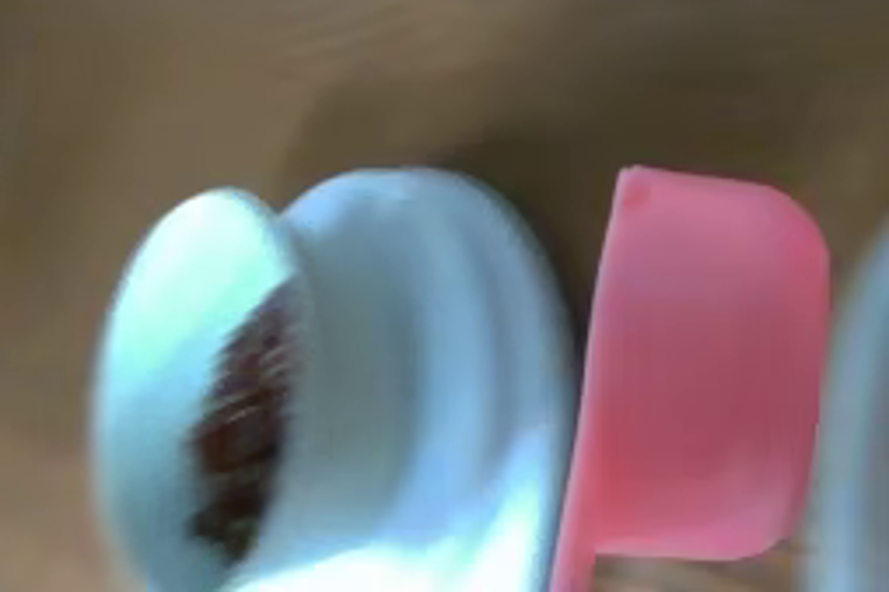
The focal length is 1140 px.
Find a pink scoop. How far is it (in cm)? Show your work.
Location: (708, 327)
Edge pixels: (675, 555), (732, 185)
Apparent size = √((732 - 675)² + (555 - 185)²) = 374 px
Physical size ≈ 4.1 cm
Distance = focal length × physical size / apparent size = 1140 × 4.1 / 374 = 12.5 cm
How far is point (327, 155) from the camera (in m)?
0.459
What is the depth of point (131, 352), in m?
0.375
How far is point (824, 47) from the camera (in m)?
0.302
